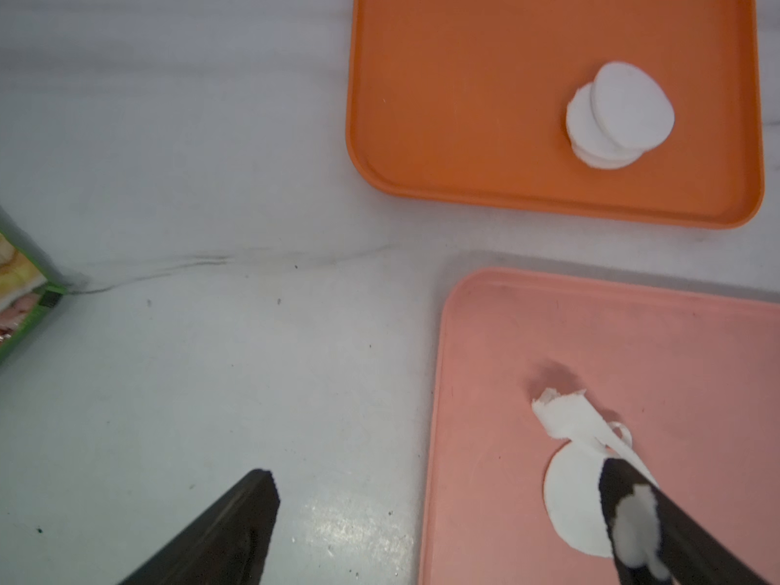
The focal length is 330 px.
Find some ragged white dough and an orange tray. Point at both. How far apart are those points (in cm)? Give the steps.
Ragged white dough: pixel (632, 108), depth ≈ 22.7 cm
Orange tray: pixel (466, 74), depth ≈ 23.2 cm
Gap in the image plane ≈ 11.6 cm
Depth gap = 23.2 − 22.7 = 0.5 cm
Total distance = √(gap in the image plane² + depth gap²) = √(11.6² + 0.5²) = 11.6 cm
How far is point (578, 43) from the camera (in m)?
0.247
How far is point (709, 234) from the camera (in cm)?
25.1
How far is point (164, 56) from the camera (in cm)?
20.8
